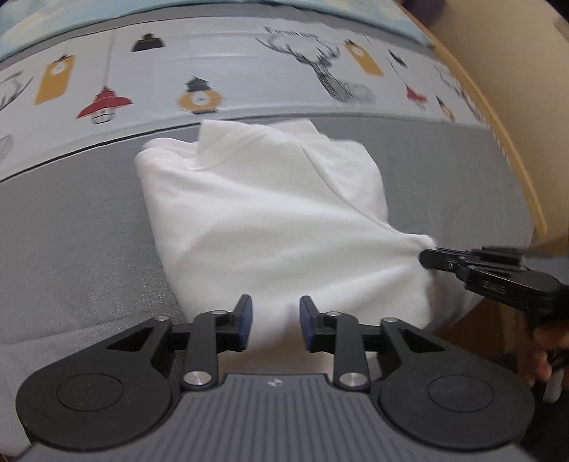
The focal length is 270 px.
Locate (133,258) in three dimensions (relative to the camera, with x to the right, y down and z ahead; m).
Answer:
(-0.135, 0.019, 0.224)

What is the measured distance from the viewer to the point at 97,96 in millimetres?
260

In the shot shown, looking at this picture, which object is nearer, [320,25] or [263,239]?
[263,239]

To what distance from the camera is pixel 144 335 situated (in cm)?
8.4

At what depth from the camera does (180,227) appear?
178mm

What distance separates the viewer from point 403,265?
0.662 feet

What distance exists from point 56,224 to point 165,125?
17.0cm

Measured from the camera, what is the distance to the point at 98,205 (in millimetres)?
226

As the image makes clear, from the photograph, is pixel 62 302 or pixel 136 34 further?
pixel 136 34

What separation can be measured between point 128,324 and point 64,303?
7.3 centimetres

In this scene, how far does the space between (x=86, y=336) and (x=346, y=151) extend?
30.0 centimetres

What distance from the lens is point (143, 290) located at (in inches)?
8.59

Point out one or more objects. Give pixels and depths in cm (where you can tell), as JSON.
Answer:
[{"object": "printed band", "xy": [213, 71]}, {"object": "grey bed sheet", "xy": [71, 231], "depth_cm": 20.8}, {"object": "white garment", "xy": [256, 213], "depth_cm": 18.6}]

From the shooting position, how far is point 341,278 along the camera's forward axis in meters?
0.185

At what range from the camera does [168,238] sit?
0.583 feet

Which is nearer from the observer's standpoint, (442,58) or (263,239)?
(263,239)

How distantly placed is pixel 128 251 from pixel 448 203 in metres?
0.482

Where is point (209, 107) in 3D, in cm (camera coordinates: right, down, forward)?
(-8.7, -16.8, 30.6)
